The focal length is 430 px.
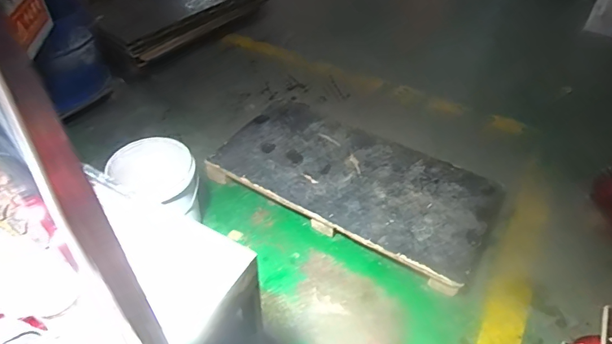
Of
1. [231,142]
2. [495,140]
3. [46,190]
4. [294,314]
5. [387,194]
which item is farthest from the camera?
[495,140]

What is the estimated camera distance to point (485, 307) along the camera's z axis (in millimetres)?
1566

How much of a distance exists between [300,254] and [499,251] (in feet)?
2.766

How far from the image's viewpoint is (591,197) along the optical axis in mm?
1932

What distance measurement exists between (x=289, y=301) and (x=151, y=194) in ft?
2.089

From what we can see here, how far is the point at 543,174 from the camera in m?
2.135

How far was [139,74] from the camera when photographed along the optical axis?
2.662 metres

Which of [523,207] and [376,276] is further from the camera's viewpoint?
[523,207]

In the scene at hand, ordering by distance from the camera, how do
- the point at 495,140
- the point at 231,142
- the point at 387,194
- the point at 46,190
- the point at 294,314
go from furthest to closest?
1. the point at 495,140
2. the point at 231,142
3. the point at 387,194
4. the point at 294,314
5. the point at 46,190

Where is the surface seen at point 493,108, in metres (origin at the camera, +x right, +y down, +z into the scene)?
(1.146, -0.388, 2.622)

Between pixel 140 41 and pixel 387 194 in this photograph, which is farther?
pixel 140 41

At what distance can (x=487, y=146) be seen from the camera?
2397 millimetres

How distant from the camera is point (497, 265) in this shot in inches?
68.92

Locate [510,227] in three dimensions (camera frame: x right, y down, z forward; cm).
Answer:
(91.4, 24.9, 191.6)

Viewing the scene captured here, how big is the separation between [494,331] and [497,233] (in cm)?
45.2

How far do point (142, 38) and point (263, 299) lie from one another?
171.8 centimetres

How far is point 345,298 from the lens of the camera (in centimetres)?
163.2

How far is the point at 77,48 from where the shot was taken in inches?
81.16

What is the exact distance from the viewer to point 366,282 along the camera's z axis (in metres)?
1.677

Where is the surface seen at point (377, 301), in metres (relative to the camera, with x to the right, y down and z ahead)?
(0.272, 0.492, 1.621)

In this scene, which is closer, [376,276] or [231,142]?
[376,276]

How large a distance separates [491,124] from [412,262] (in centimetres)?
123.6

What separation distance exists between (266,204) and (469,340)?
0.964 meters
